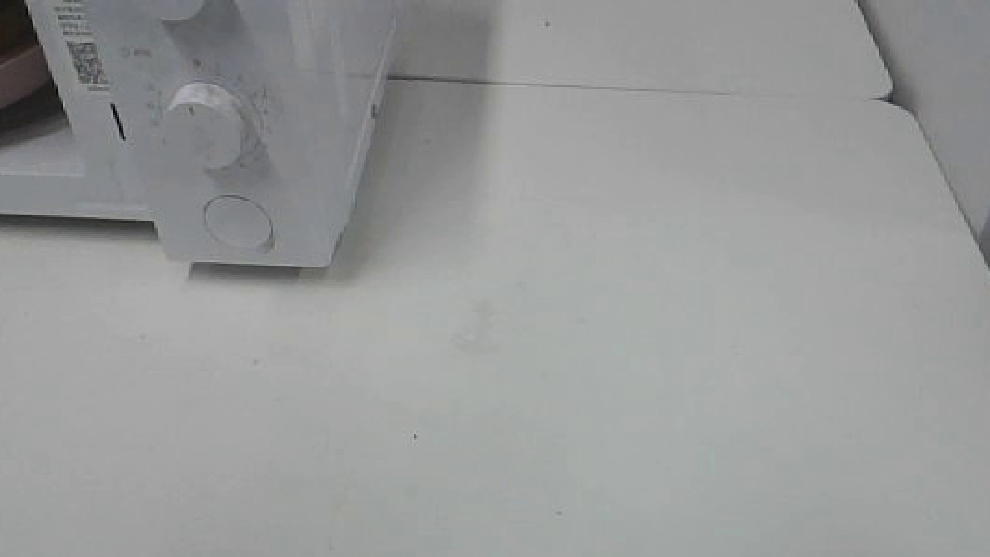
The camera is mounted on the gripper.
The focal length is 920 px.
What would you say the width of the round button at pixel 236,221 is? Answer: about 0.036 m
